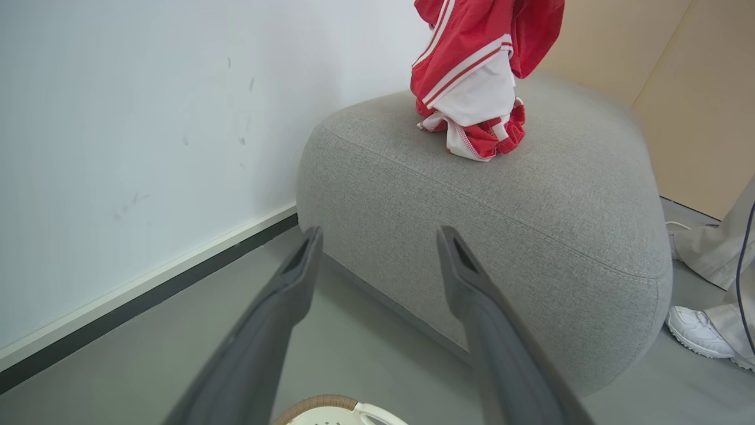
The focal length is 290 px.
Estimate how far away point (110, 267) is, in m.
0.409
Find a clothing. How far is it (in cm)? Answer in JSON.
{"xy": [493, 36], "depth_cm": 30.2}
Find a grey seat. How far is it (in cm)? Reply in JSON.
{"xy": [551, 208], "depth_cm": 33.4}
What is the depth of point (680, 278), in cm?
77.8
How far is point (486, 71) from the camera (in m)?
0.323
